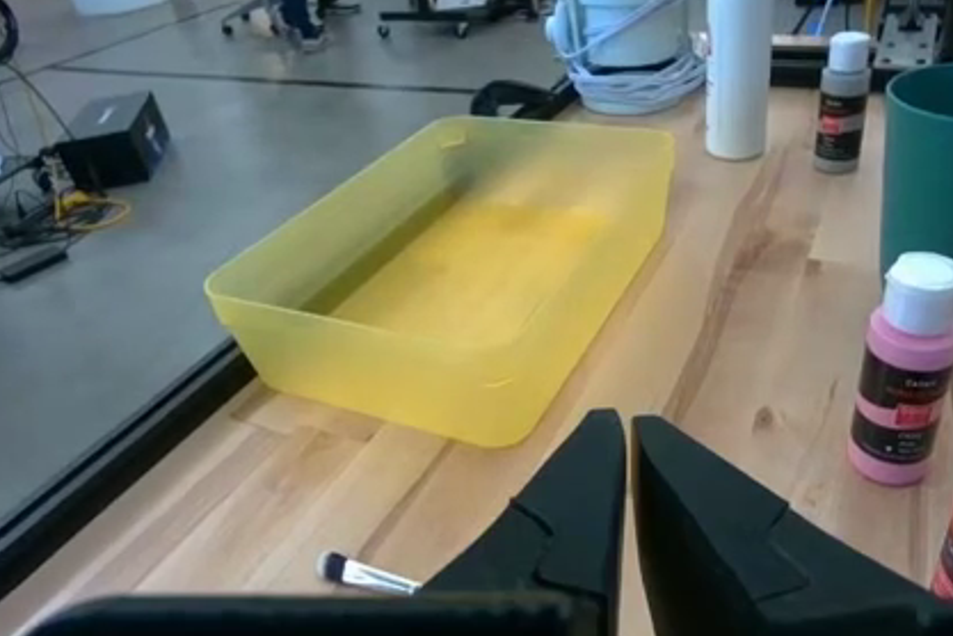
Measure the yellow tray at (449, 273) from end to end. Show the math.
Actual size ~ 26.3 cm
Edges: (304, 398), (673, 148)
Apparent size = sqrt((673 - 304)**2 + (398 - 148)**2) = 446 px
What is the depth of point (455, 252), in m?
0.51
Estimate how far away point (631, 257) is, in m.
0.45
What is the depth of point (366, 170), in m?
0.48
